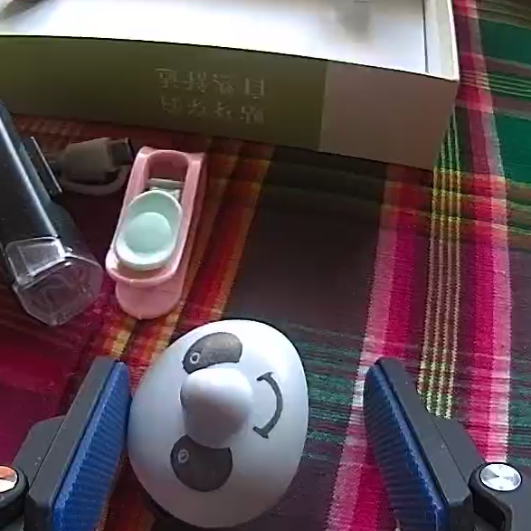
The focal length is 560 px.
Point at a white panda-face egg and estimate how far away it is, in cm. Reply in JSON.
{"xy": [218, 409], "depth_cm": 9.7}
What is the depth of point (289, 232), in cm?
15.5
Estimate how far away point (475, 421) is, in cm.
11.8
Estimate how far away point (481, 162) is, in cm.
17.1
